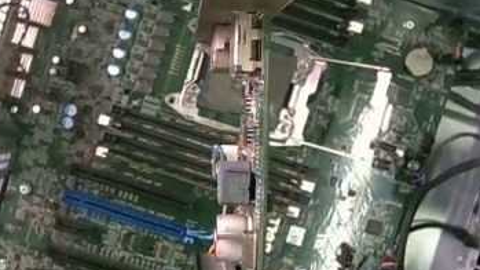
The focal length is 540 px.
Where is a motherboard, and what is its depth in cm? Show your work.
Pixel: (125, 115)
Edges: (6, 102), (398, 218)
Size in pixels = √((398 − 6)² + (218 − 102)²) = 409 px
Physical size ≈ 29.2 cm
Depth = focal length × physical size / size in pixels = 540 × 29.2 / 409 = 38.6 cm
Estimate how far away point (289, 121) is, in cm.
38.3
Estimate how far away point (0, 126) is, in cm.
37.4
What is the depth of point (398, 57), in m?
0.388
